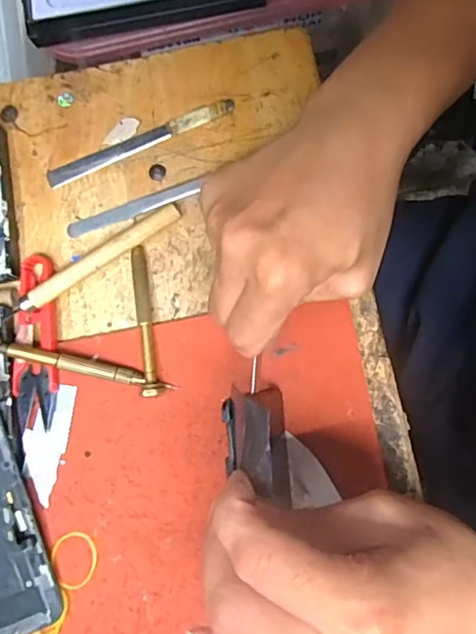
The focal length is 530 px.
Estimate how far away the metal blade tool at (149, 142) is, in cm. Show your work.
Opposite edges: (48, 181), (233, 103)
Actual size across the view ≈ 13.1 cm
Size in pixels = sqrt((233 - 48)^2 + (181 - 103)^2) = 201 px
Depth = focal length * actual size / size in pixels = 530 * 13.1 / 201 = 34.5 cm
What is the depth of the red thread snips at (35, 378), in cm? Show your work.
Opposite edges: (34, 254), (32, 424)
Actual size across the view ≈ 10.1 cm
Size in pixels = sqrt((34 - 32)^2 + (424 - 254)^2) = 170 px
Depth = focal length * actual size / size in pixels = 530 * 10.1 / 170 = 31.5 cm
